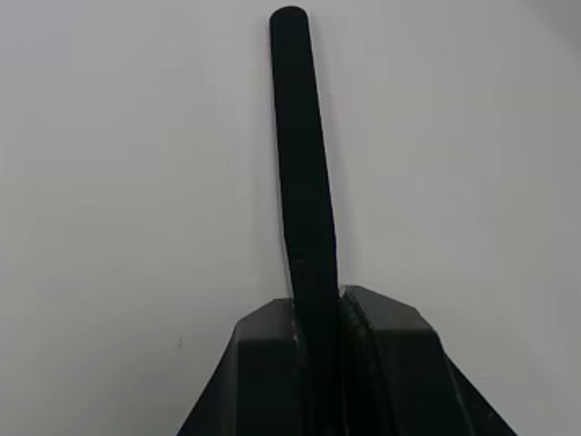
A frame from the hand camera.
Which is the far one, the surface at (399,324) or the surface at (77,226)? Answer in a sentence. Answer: Comparing the surface at (77,226) and the surface at (399,324), the more distant object is the surface at (77,226).
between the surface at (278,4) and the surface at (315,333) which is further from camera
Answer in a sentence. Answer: Between the surface at (315,333) and the surface at (278,4), the one that lies farther from the camera is the surface at (278,4).
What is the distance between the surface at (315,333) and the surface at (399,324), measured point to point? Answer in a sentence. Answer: The Euclidean distance from the surface at (315,333) to the surface at (399,324) measures 2.5 cm.
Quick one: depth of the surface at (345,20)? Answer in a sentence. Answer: The surface at (345,20) appears at a camera distance of 14.9 cm.
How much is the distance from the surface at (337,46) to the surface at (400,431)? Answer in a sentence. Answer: Going straight from the surface at (337,46) to the surface at (400,431) covers 9.9 cm.
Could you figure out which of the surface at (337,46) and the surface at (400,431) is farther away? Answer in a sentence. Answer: As for the surface at (337,46) and the surface at (400,431), the farther away is the surface at (337,46).
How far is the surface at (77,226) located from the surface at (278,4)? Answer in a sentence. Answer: The distance from the surface at (77,226) to the surface at (278,4) is 7.2 cm.
